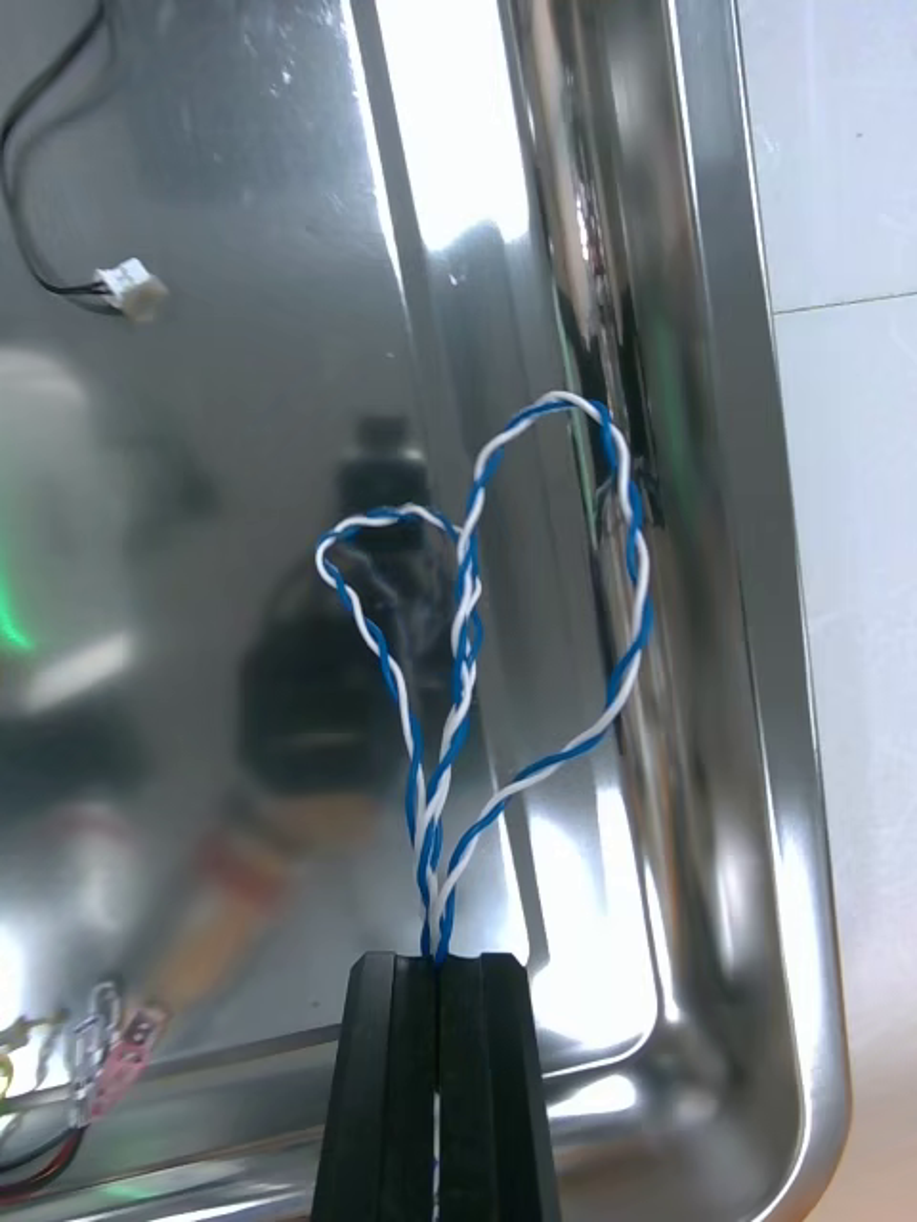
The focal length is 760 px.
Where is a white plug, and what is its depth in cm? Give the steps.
Location: (138, 294)
Edge pixels: (111, 270), (157, 312)
Span in the image = sqrt((157 - 111)**2 + (312 - 270)**2) = 62 px
Physical span ~ 1.1 cm
Depth = focal length * physical span / span in the image = 760 * 1.1 / 62 = 13.5 cm
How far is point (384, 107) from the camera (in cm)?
14.2
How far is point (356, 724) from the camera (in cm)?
16.1
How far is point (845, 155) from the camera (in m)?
0.151
